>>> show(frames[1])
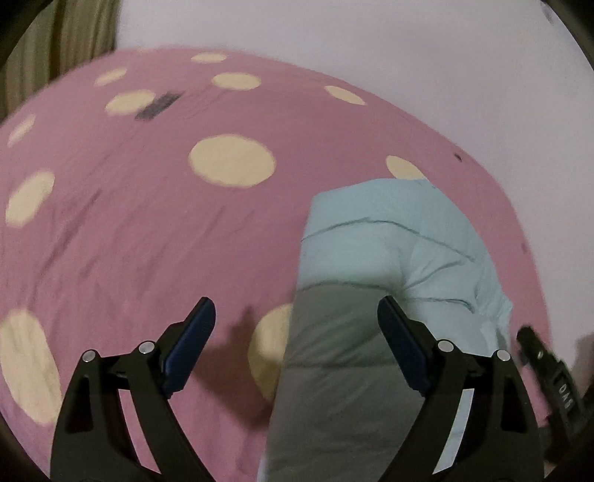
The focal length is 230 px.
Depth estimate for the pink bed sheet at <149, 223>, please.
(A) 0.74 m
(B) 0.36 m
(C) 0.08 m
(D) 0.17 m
D
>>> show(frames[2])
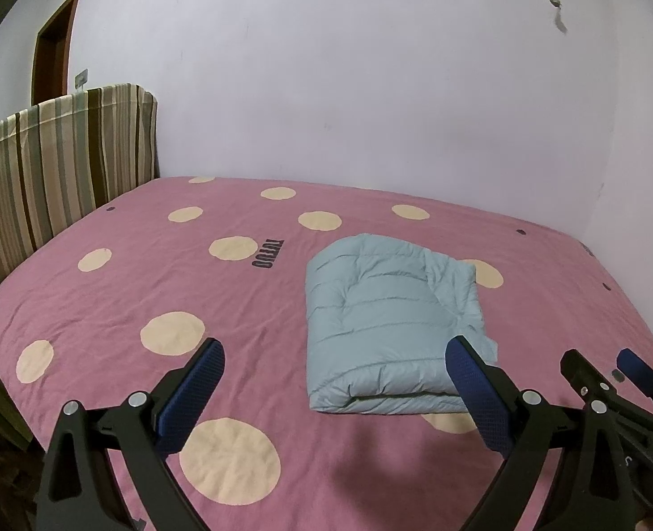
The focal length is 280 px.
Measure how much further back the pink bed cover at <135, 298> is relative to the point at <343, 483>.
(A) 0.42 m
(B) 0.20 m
B
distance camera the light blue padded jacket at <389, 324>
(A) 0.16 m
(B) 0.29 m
B
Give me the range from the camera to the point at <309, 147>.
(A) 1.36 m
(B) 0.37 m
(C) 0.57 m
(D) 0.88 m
D
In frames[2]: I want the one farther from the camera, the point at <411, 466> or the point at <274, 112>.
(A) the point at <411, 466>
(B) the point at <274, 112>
B
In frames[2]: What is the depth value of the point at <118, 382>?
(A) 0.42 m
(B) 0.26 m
B
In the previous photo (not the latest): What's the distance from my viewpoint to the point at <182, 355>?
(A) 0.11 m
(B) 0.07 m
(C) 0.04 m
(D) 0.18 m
B
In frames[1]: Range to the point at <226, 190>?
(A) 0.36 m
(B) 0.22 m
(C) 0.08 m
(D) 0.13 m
B
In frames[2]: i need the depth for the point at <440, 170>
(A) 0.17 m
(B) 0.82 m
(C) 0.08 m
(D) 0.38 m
B
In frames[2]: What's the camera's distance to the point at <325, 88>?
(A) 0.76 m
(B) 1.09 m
A
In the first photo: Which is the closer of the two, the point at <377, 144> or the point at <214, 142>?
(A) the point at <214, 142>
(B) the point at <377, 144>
A
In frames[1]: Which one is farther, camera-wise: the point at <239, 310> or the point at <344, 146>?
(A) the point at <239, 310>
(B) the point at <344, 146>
B
